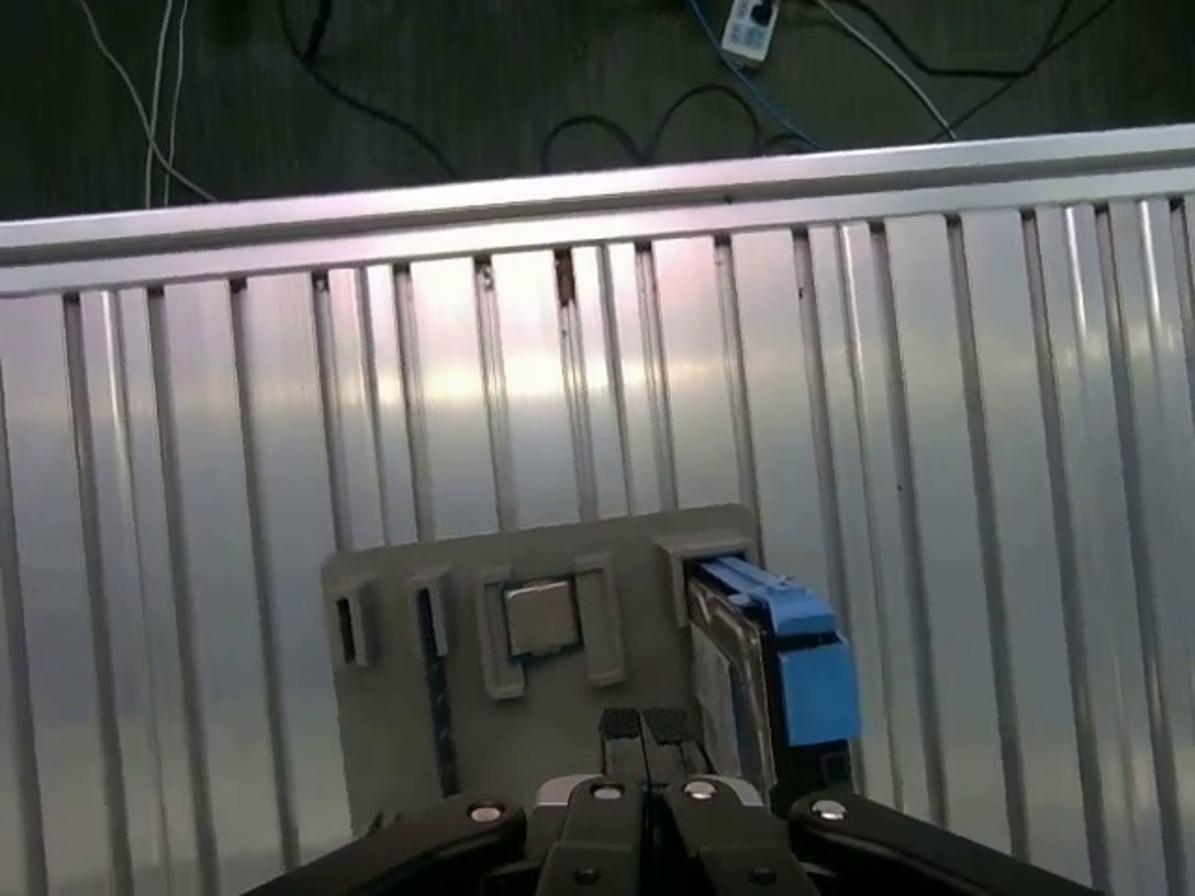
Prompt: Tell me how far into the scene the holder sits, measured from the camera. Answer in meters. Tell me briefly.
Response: Close to 0.350 m.

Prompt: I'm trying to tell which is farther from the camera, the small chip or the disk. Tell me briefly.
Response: The small chip is deeper.

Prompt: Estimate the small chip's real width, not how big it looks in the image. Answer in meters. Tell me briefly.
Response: Looks like 0.031 m.

